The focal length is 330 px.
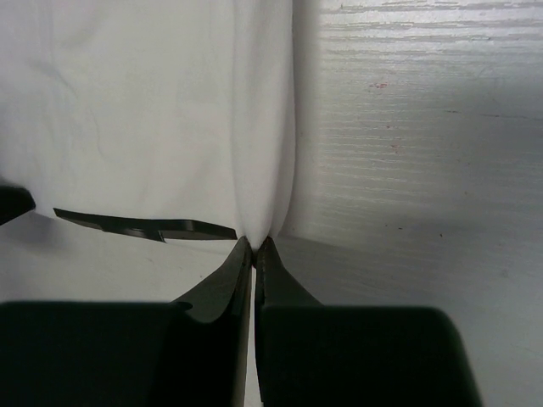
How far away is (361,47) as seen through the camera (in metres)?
0.111

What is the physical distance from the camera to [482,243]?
11.3cm

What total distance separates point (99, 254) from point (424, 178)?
0.207 metres

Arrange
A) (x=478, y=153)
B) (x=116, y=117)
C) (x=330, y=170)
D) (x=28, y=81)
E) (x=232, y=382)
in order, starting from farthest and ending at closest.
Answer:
(x=28, y=81)
(x=116, y=117)
(x=330, y=170)
(x=478, y=153)
(x=232, y=382)

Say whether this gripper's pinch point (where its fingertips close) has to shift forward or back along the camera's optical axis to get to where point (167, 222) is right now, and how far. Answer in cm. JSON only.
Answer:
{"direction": "forward", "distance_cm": 3.1}

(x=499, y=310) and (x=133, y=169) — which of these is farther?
(x=133, y=169)

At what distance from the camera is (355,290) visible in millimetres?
142

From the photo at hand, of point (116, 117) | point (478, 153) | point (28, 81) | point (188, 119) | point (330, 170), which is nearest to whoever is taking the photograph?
point (478, 153)

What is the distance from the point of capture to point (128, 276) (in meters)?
0.217

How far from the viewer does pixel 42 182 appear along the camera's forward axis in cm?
21.9

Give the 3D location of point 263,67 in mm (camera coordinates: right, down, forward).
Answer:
(-3, -52, 123)

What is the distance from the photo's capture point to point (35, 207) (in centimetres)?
22.9

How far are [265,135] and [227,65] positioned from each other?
3.3cm

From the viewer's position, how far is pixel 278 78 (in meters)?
0.122

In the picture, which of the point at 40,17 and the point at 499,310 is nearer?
the point at 499,310

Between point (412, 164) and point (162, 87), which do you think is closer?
point (412, 164)

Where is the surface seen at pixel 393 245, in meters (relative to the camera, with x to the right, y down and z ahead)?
(0.047, 0.014, 0.128)

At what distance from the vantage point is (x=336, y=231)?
0.137 metres

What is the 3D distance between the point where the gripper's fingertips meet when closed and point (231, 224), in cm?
1.9

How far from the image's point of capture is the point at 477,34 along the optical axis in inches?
3.77

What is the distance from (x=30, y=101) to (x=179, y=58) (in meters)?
0.122

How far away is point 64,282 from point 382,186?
259 mm

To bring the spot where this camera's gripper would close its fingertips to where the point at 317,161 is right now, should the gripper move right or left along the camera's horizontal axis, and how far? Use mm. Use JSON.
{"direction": "right", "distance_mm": 24}

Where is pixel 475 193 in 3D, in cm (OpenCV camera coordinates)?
(6.8, -0.5, 10.9)

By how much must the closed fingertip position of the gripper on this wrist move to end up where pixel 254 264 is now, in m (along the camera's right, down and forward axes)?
(0.000, 0.003, -0.031)

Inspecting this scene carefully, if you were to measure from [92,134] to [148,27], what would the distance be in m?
0.074

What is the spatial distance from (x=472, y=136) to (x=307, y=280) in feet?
0.286
